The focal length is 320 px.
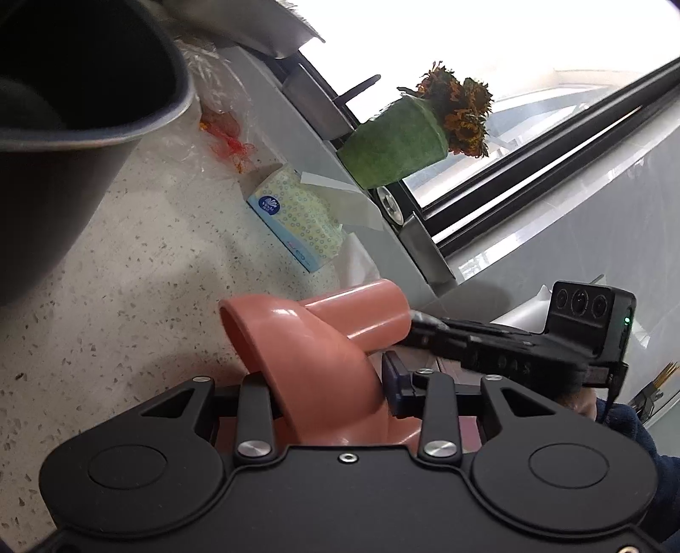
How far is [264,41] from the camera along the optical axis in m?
0.362

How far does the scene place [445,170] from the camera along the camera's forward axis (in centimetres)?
66.5

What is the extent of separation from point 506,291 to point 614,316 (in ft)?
1.335

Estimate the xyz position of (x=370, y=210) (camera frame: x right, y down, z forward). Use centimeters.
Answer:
(2.8, -8.2, 36.9)

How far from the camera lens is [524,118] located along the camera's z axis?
23.40 inches

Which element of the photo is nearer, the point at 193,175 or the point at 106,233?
the point at 106,233

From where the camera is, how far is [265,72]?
38.6cm

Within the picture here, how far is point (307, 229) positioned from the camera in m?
0.380

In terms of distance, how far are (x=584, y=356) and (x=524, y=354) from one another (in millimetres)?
61

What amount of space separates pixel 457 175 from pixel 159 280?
0.659 meters

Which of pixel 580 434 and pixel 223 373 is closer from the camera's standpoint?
pixel 580 434

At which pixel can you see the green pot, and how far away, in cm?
(395, 149), 43.8 cm

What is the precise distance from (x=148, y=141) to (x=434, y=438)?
0.297 meters

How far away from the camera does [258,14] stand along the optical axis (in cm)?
28.0

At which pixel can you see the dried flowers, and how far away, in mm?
[459, 111], 389 mm

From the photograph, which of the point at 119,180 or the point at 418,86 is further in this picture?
the point at 418,86

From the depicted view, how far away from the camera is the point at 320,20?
0.495 metres

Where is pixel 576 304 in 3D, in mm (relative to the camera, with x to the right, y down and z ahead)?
(183, 20, 204)

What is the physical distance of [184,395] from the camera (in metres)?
0.084
